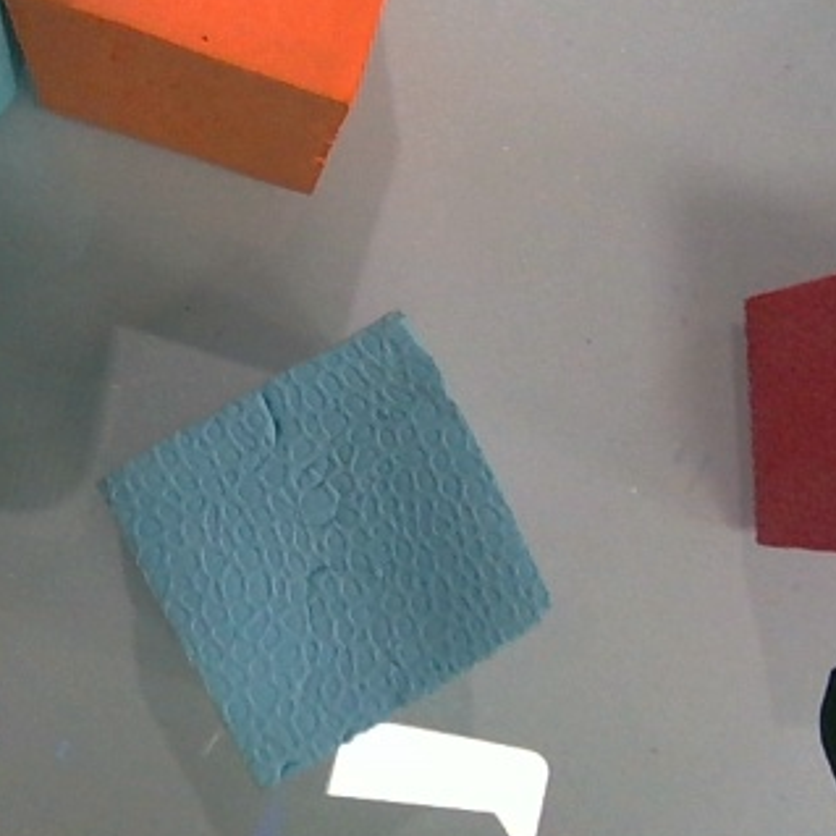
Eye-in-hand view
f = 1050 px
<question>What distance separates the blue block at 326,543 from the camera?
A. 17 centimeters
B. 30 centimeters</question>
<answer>A. 17 centimeters</answer>
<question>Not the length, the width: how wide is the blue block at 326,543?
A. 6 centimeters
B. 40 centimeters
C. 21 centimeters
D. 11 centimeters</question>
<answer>A. 6 centimeters</answer>
